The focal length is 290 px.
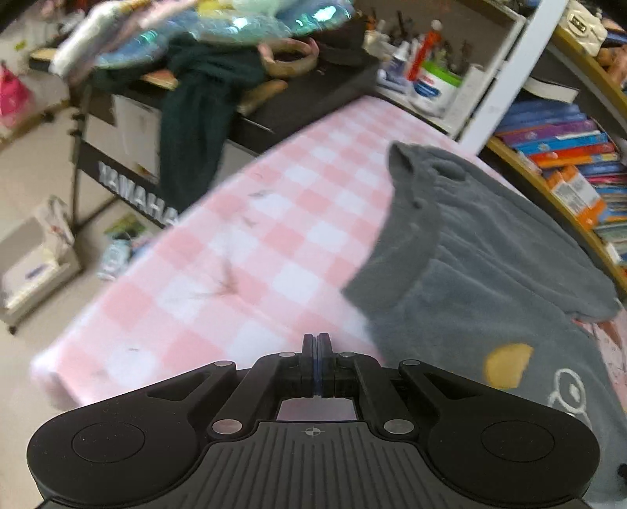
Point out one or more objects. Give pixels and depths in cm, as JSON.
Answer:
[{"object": "pink checked table cover", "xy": [255, 274], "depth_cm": 18.5}, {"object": "dark green cloth", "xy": [196, 129], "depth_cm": 28.6}, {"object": "black keyboard", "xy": [298, 102], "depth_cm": 30.5}]

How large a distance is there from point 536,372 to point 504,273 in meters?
0.103

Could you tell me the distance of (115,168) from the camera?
659 millimetres

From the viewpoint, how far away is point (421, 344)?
0.186 meters

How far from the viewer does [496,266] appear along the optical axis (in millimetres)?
252

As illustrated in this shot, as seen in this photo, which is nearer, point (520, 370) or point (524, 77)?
point (520, 370)

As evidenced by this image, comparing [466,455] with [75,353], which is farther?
[75,353]

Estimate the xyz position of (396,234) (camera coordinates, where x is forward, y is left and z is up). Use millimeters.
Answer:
(237, -68, 31)

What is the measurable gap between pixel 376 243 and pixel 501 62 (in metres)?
0.472

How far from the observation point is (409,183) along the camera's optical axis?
0.280 metres

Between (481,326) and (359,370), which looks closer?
(359,370)

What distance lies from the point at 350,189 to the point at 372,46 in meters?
0.439

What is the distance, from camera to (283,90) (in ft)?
1.025

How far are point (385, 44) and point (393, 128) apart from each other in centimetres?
30.8

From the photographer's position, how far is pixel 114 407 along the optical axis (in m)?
0.057

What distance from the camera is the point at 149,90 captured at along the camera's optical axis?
0.294 meters

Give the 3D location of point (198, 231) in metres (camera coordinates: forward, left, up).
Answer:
(0.190, 0.079, 0.027)

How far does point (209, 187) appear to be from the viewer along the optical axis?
334 mm
